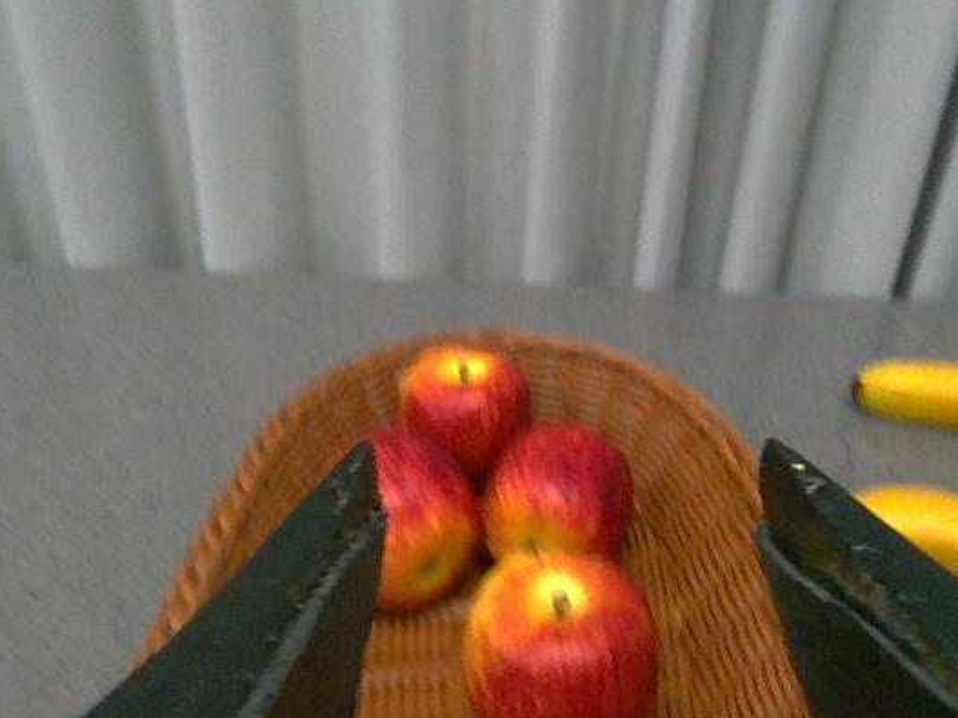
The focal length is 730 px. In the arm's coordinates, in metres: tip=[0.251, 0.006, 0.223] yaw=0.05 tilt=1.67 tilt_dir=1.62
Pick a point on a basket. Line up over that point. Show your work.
Basket: at (726, 669)
Where the gripper would land: below the image
Offset right in the image ≈ 0.092 m
Offset up in the image ≈ 0.112 m
Image right, in the arm's axes = (cos(yaw), sin(yaw)) = (cos(0.05), sin(0.05)) = (0.999, 0.050)
Image up, in the arm's axes = (-sin(yaw), cos(yaw)) = (-0.050, 0.999)
Move = offset right × image right + offset up × image up = 0.092 × (0.999, 0.050) + 0.112 × (-0.050, 0.999) = (0.086, 0.116) m
New position = tip + move = (0.251, 0.006) + (0.086, 0.116) = (0.337, 0.122) m
Length of the move = √(0.086² + 0.116²) = 0.144 m
Lined up to begin with (within 0.02 m)? 0.144 ≥ 0.02, so no
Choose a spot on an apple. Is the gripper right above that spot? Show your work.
Apple: at (558, 646)
Where the gripper would land: below the image
Offset right in the image ≈ 0.019 m
Offset up in the image ≈ 0.080 m
Image right, in the arm's axes = (cos(yaw), sin(yaw)) = (cos(0.05), sin(0.05)) = (0.999, 0.050)
Image up, in the arm's axes = (-sin(yaw), cos(yaw)) = (-0.050, 0.999)
Move = offset right × image right + offset up × image up = 0.019 × (0.999, 0.050) + 0.080 × (-0.050, 0.999) = (0.015, 0.081) m
New position = tip + move = (0.251, 0.006) + (0.015, 0.081) = (0.266, 0.087) m
Length of the move = √(0.015² + 0.081²) = 0.082 m
Lined up (within 0.02 m)? 0.082 ≥ 0.02, so no
